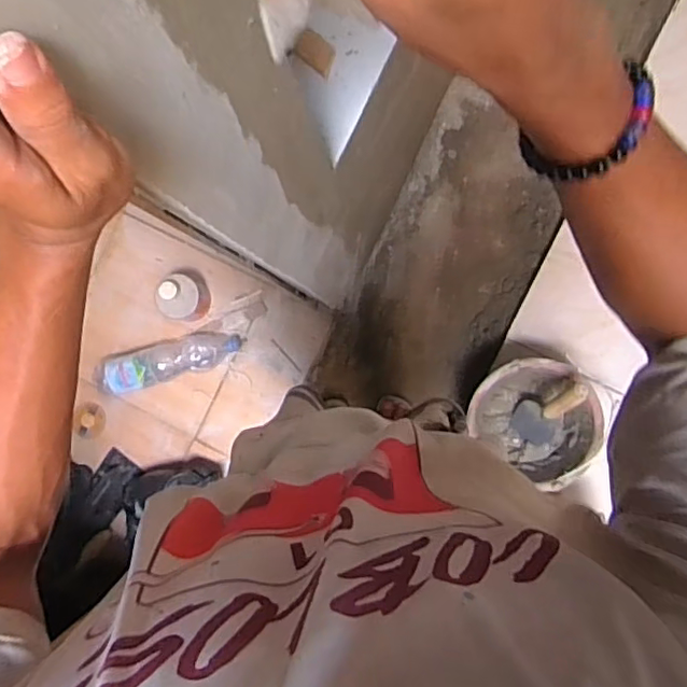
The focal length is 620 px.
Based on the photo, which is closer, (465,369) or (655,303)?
(655,303)

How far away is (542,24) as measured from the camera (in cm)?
22.4

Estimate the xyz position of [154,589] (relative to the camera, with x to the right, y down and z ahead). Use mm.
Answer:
(-90, 117, 296)

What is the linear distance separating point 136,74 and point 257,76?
130 millimetres

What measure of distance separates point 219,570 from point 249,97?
0.966 feet

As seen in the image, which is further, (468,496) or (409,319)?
(409,319)

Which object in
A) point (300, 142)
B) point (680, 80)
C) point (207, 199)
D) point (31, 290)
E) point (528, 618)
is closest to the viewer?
point (528, 618)

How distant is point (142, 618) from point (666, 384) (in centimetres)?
28.5

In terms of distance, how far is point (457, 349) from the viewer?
57.29 inches

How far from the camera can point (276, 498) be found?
0.392 m

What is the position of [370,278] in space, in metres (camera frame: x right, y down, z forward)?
(0.065, -0.155, 1.481)

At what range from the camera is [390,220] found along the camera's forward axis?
144.2 cm

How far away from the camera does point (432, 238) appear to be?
146.9 cm

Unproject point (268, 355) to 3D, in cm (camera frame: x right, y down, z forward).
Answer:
(-18.0, 3.0, 149.3)

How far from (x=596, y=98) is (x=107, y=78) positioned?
206 mm

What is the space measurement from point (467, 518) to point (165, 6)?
29.7 cm

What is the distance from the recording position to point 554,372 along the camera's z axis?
125.4 cm

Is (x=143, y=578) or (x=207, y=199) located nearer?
(x=143, y=578)

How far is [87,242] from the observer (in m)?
0.300

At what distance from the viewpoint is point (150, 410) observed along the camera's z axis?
1527 mm

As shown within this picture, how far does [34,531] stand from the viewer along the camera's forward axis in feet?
1.244

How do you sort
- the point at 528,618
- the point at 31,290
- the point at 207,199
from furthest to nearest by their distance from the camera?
1. the point at 207,199
2. the point at 31,290
3. the point at 528,618

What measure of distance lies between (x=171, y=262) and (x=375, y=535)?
130.7cm
